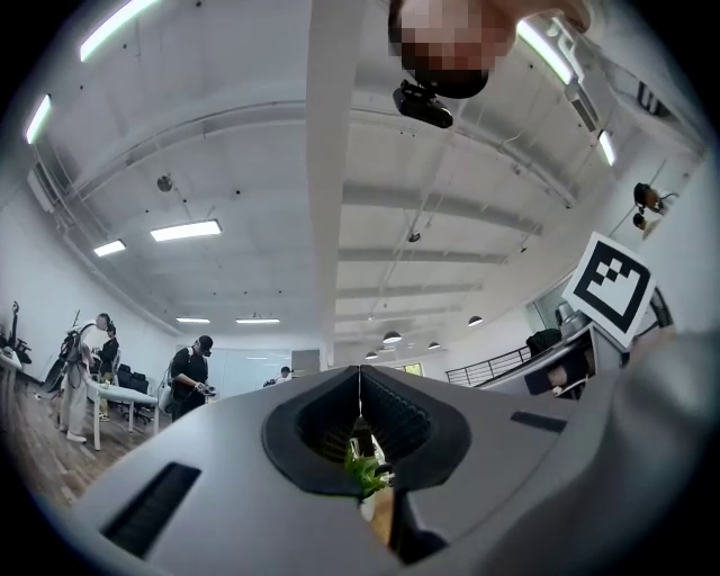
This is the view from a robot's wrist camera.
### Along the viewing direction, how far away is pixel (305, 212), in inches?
104.7 inches.

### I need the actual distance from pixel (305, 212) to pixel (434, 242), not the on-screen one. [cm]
287.6 centimeters.

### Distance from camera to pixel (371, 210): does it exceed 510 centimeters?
Nope.

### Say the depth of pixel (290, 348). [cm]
517.7 centimeters.

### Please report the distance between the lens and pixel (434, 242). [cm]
371.5 centimeters.

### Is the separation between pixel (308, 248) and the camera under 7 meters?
Yep.

